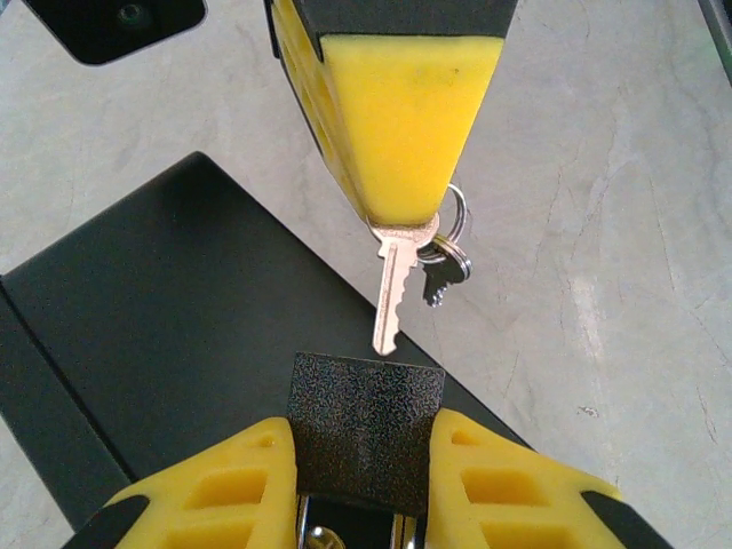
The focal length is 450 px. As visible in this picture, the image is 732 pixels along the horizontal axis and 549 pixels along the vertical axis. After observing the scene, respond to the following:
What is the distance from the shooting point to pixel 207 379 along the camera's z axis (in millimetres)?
112

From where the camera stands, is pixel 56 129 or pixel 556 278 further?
pixel 56 129

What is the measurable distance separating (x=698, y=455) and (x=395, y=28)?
12.17 inches

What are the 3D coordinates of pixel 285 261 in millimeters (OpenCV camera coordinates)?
(-21, -4, 127)

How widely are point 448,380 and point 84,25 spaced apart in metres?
0.139

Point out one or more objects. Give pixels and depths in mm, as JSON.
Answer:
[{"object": "small dark padlock", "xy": [364, 400], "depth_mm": 88}, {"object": "black box", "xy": [172, 332], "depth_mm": 116}, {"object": "thin silvery key", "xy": [391, 292], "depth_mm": 92}]

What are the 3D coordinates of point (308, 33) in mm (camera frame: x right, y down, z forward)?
(-10, -46, 85)

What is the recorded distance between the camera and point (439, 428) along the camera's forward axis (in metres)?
0.084

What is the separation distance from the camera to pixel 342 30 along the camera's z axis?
0.260ft

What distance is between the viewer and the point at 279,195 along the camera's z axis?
0.352 meters

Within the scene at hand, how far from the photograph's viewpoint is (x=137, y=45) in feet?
0.451

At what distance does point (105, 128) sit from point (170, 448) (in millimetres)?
370

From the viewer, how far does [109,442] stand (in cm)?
10.5

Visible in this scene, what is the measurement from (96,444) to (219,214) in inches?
2.67

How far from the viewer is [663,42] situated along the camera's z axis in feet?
1.388

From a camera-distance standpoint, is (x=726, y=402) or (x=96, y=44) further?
(x=726, y=402)

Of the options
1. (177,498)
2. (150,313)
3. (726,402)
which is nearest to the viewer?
(177,498)

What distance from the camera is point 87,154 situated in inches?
14.64
